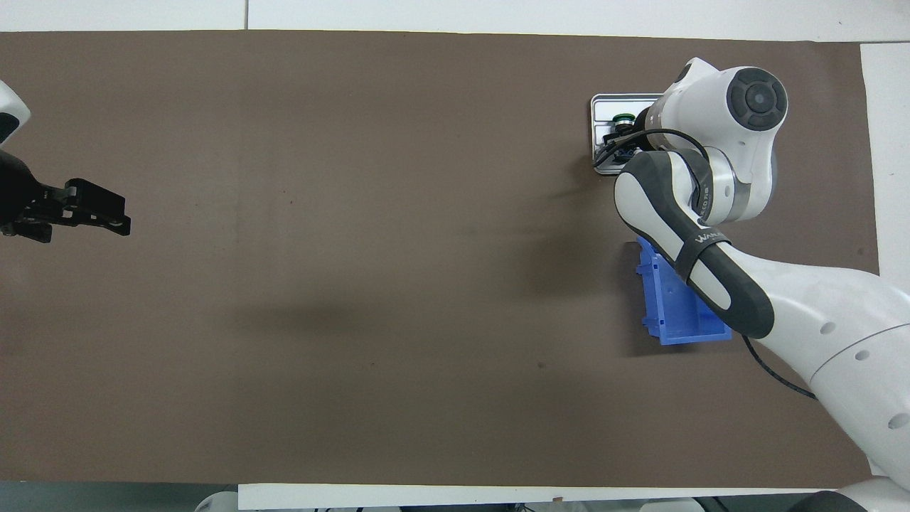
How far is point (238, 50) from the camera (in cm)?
88.0
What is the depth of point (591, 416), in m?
0.83
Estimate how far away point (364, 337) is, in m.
0.84
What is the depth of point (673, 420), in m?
0.83
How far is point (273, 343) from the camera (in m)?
0.84
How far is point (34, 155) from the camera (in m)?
0.87
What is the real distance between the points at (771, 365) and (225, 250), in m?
0.96
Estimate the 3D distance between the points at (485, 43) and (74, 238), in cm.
80.4
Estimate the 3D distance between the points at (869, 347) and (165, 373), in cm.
94.2
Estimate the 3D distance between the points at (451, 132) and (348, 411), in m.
0.52
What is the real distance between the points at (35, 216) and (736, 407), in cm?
100.4
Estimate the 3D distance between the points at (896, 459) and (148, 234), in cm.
101.0
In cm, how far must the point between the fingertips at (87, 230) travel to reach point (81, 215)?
7.6
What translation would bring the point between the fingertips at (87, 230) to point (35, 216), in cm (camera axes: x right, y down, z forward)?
1.9, -0.8, -9.1
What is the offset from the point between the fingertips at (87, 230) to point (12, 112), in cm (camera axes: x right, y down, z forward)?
7.0, -8.3, -17.1
